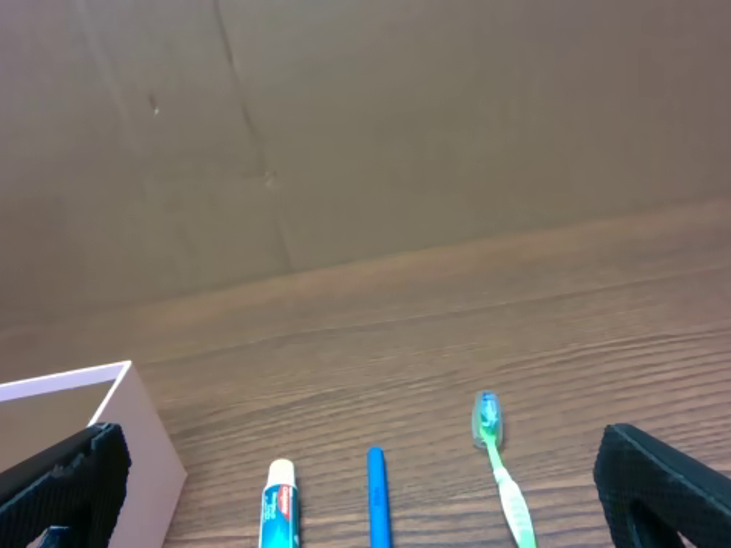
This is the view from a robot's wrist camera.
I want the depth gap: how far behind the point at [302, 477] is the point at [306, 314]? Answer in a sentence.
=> Relative to the camera, the point at [306, 314] is deeper than the point at [302, 477] by 20.7 cm.
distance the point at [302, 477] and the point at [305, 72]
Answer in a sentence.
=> In the real scene, the point at [302, 477] and the point at [305, 72] are separated by 41.7 cm, point to point.
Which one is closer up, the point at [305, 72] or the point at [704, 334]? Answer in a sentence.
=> Of the two, the point at [305, 72] and the point at [704, 334], the one nearest the camera is the point at [704, 334].
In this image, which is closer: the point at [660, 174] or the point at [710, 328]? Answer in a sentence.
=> Looking at the point at [660, 174] and the point at [710, 328], what sits nearer the lens is the point at [710, 328].
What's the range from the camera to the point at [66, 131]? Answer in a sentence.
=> The point at [66, 131] lies at roughly 55.8 cm from the camera.
